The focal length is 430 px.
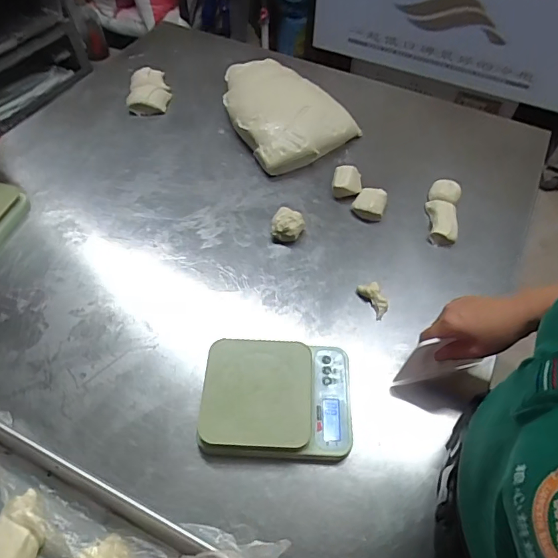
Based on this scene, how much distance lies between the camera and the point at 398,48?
1738 mm

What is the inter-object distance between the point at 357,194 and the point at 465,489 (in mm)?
539

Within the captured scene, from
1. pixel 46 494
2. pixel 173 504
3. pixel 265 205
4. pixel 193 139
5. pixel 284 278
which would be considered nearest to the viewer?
pixel 46 494

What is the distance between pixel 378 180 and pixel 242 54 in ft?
1.726

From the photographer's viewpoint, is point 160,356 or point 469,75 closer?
point 160,356

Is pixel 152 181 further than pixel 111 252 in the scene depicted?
Yes

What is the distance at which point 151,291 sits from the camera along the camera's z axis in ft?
2.235

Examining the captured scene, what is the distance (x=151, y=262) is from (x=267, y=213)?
21.9 centimetres

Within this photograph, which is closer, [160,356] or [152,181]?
[160,356]

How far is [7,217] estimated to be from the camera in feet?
2.491

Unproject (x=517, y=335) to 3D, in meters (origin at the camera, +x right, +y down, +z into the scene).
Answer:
(0.269, 0.063, 0.490)

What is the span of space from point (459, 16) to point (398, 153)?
3.732 ft

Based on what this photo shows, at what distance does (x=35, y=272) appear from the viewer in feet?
2.315

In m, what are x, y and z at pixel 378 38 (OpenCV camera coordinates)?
(0.404, -0.971, 1.755)

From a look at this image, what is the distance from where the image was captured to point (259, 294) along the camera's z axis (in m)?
0.675

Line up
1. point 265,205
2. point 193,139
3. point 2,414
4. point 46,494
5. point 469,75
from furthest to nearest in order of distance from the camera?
point 469,75 > point 193,139 > point 265,205 > point 2,414 > point 46,494

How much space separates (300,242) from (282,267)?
59mm

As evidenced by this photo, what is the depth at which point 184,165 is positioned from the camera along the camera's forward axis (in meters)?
0.843

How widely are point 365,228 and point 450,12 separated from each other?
1.337 meters

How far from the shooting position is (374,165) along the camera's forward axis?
2.655 feet

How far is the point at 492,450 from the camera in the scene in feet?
1.031

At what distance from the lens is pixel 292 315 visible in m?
0.665

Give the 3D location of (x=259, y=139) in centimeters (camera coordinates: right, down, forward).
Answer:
(-3.6, -25.9, 80.4)
